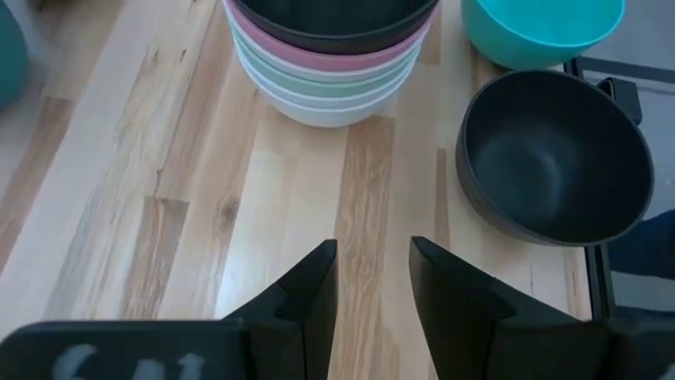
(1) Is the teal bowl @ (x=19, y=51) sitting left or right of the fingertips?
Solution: Left
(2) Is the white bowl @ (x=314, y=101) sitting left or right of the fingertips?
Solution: Left
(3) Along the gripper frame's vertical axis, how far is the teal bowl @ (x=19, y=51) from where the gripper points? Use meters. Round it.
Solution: Up by 0.07 m
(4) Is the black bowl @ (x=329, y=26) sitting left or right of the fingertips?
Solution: Left
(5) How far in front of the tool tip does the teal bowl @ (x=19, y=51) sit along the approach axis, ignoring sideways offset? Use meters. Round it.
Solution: 0.22 m
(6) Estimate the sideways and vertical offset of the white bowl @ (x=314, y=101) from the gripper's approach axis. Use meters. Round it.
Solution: Left by 0.03 m / up by 0.03 m
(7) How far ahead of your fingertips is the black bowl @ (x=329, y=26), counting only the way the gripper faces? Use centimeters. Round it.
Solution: 19 cm
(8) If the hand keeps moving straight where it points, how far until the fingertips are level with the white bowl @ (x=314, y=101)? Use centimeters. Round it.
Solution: 17 cm
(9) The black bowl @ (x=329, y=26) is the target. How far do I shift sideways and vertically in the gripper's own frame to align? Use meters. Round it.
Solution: Left by 0.02 m / up by 0.09 m
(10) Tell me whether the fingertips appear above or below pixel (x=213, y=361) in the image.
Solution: Above
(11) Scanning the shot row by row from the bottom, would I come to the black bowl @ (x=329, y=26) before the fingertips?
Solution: No
